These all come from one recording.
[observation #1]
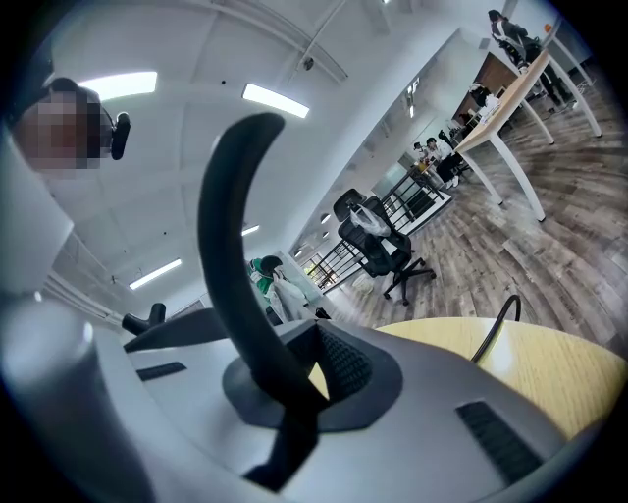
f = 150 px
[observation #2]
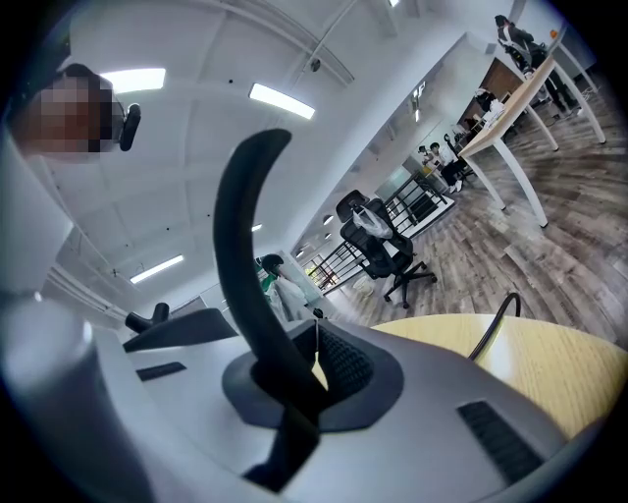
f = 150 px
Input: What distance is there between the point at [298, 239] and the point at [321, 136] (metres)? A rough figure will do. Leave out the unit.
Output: 3.3
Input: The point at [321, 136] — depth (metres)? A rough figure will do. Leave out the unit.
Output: 3.2
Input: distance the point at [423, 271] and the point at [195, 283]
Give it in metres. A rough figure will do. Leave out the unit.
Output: 5.3
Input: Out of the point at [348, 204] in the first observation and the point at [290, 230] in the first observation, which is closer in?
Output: point at [348, 204] in the first observation
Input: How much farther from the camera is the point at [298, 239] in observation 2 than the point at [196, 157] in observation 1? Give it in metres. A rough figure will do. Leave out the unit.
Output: 3.1
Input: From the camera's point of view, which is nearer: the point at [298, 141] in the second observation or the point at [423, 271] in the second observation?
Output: point at [423, 271] in the second observation
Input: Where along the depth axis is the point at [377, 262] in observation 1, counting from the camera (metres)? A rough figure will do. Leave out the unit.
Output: 1.4
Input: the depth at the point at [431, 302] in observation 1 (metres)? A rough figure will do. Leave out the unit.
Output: 1.0
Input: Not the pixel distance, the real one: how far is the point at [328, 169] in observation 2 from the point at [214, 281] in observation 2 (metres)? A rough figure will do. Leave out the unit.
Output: 4.5
